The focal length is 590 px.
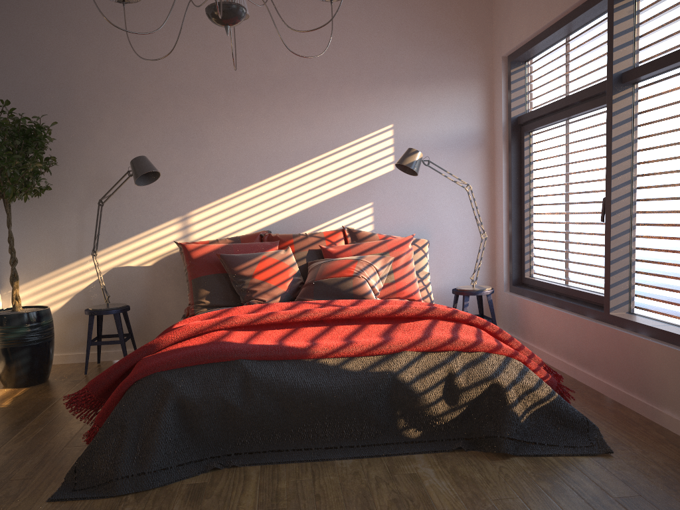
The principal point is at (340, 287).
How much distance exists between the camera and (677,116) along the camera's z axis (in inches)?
118

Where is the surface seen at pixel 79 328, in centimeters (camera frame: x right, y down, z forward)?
(-216, 34, 488)

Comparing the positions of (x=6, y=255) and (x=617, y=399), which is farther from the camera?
(x=6, y=255)

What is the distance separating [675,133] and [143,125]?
3.77 meters

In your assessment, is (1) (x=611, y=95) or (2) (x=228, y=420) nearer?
(2) (x=228, y=420)

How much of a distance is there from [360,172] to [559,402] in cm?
278

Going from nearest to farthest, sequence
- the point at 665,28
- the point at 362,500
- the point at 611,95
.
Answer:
the point at 362,500 → the point at 665,28 → the point at 611,95

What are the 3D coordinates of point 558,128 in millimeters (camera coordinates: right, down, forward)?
(1586, -1151, 4262)

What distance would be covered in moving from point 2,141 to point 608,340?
4.13 metres

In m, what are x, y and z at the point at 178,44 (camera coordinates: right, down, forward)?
(-1.29, -1.94, 4.70)

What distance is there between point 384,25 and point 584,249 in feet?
8.05

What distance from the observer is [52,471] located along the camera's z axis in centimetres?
275

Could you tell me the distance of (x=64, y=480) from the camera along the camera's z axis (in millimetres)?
2587

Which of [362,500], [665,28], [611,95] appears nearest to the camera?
[362,500]

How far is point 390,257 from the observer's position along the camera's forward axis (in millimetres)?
4331

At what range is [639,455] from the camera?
2.64m

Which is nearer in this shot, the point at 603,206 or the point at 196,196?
the point at 603,206

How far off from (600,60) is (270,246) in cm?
259

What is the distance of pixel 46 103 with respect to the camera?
4.65 metres

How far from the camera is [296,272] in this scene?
4358 millimetres

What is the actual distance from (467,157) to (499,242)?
782mm

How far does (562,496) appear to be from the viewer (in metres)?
2.30

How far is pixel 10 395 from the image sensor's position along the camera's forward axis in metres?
4.03
